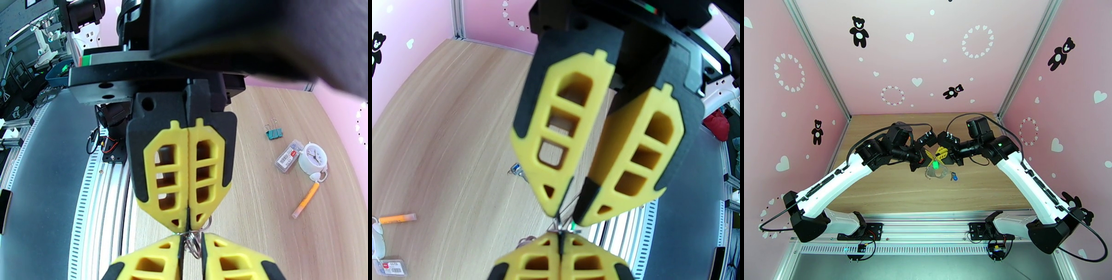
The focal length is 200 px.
How do pixel column 72, row 64 and the orange pen located at column 306, row 200 compare, which is closer to the camera?
=> the orange pen located at column 306, row 200
How far away does pixel column 106, row 26 sit from the point where this was shot?
=> about 57.0 cm
Depth to the white clock located at column 313, row 159, please.
=> about 47.1 cm
In this picture, how far from the camera is pixel column 331, row 265?
=> about 30.2 cm
How far is pixel column 186, row 238 from me, looking through this camera?
=> about 9.8 cm
Any idea how far the orange pen located at column 306, row 200 is from the teal binder clip located at column 273, row 133?
=> about 23.0 cm
